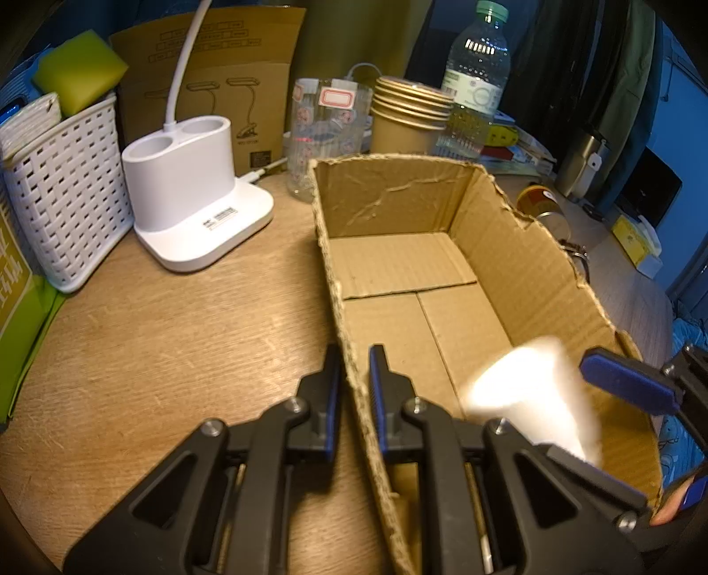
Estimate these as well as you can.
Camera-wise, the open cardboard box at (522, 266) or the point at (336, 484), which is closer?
point at (336, 484)

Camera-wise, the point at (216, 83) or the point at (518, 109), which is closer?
point at (216, 83)

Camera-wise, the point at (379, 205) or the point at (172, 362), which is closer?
point at (172, 362)

